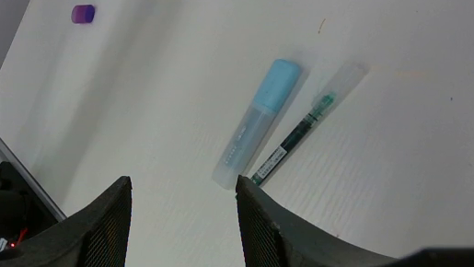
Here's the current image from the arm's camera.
- L/R offset to the purple cap at (x=82, y=15): Left by 0.139 m.
- gripper advance to level with the purple cap at (x=82, y=15): 0.360 m.
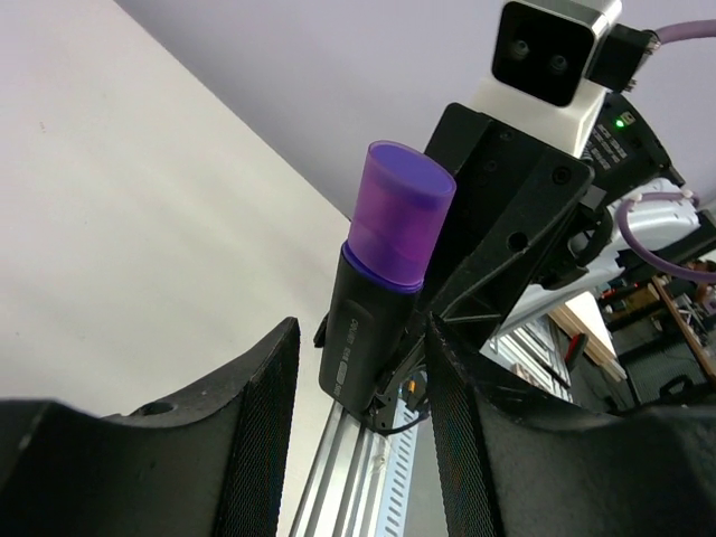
- L/R offset to the short translucent purple plastic cap at (x=406, y=192): Right by 0.012 m.
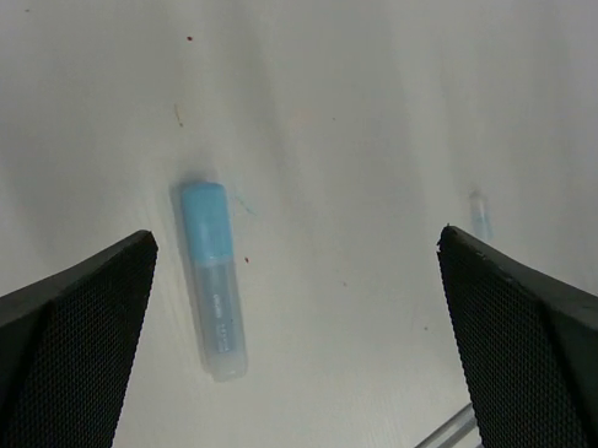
- L/R offset to the blue cap at (x=206, y=214): Left by 0.050 m.
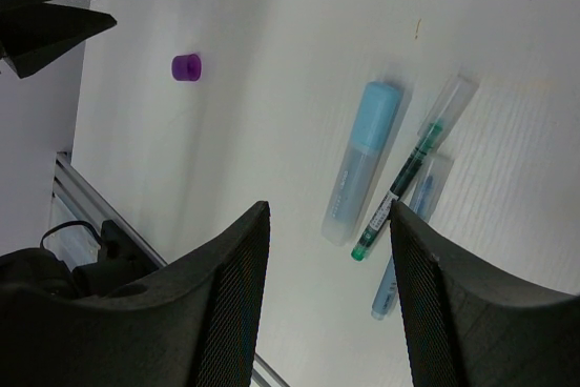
- L/R offset to the purple cap at (x=187, y=63): Left by 0.142 m.
